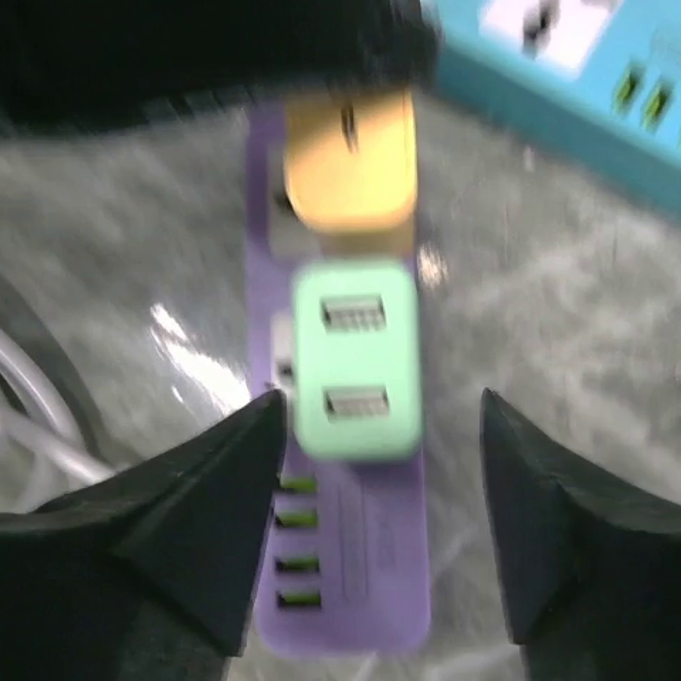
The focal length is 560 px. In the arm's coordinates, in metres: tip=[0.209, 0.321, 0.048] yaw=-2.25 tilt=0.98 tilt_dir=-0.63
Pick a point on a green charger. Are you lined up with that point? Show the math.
Green charger: at (358, 393)
Going straight down, the gripper lands at: (379, 406)
Error right in the picture: about 0.001 m
Error up in the picture: about 0.003 m
Picture right, in the arm's axes = (cos(yaw), sin(yaw)) = (cos(-2.25), sin(-2.25)) = (-0.628, -0.778)
Picture up, in the arm's axes = (-sin(yaw), cos(yaw)) = (0.778, -0.628)
Move = error right * picture right + error up * picture up = 0.001 * (-0.628, -0.778) + 0.003 * (0.778, -0.628) = (0.002, -0.003) m
Target = tip + move = (0.209, 0.321) + (0.002, -0.003) = (0.211, 0.318) m
Length of the move = sqrt(0.002^2 + (-0.003)^2) = 0.004 m
Lined up (within 0.02 m)? 0.004 < 0.02, so yes
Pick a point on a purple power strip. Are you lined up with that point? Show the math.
Purple power strip: at (368, 542)
Going straight down, the gripper lands at: (379, 406)
Error right in the picture: about -0.003 m
Error up in the picture: about -0.037 m
Picture right, in the arm's axes = (cos(yaw), sin(yaw)) = (cos(-2.25), sin(-2.25)) = (-0.628, -0.778)
Picture up, in the arm's axes = (-sin(yaw), cos(yaw)) = (0.778, -0.628)
Move = error right * picture right + error up * picture up = -0.003 * (-0.628, -0.778) + (-0.037) * (0.778, -0.628) = (-0.027, 0.026) m
Target = tip + move = (0.209, 0.321) + (-0.027, 0.026) = (0.182, 0.347) m
Length of the move = sqrt((-0.027)^2 + 0.026^2) = 0.037 m
Lined up (within 0.02 m)? 0.037 >= 0.02, so no
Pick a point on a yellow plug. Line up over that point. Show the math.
Yellow plug: at (349, 148)
Going straight down, the gripper lands at: (379, 406)
Error right in the picture: about -0.001 m
Error up in the picture: about 0.054 m
Picture right, in the arm's axes = (cos(yaw), sin(yaw)) = (cos(-2.25), sin(-2.25)) = (-0.628, -0.778)
Picture up, in the arm's axes = (-sin(yaw), cos(yaw)) = (0.778, -0.628)
Move = error right * picture right + error up * picture up = -0.001 * (-0.628, -0.778) + 0.054 * (0.778, -0.628) = (0.043, -0.033) m
Target = tip + move = (0.209, 0.321) + (0.043, -0.033) = (0.252, 0.288) m
Length of the move = sqrt(0.043^2 + (-0.033)^2) = 0.054 m
Already lined up (within 0.02 m)? 0.054 >= 0.02, so no
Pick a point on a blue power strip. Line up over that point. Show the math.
Blue power strip: at (680, 100)
Going straight down, the gripper lands at: (379, 406)
Error right in the picture: about 0.087 m
Error up in the picture: about 0.087 m
Picture right, in the arm's axes = (cos(yaw), sin(yaw)) = (cos(-2.25), sin(-2.25)) = (-0.628, -0.778)
Picture up, in the arm's axes = (-sin(yaw), cos(yaw)) = (0.778, -0.628)
Move = error right * picture right + error up * picture up = 0.087 * (-0.628, -0.778) + 0.087 * (0.778, -0.628) = (0.013, -0.122) m
Target = tip + move = (0.209, 0.321) + (0.013, -0.122) = (0.222, 0.199) m
Length of the move = sqrt(0.013^2 + (-0.122)^2) = 0.123 m
Already lined up (within 0.02 m)? 0.123 >= 0.02, so no
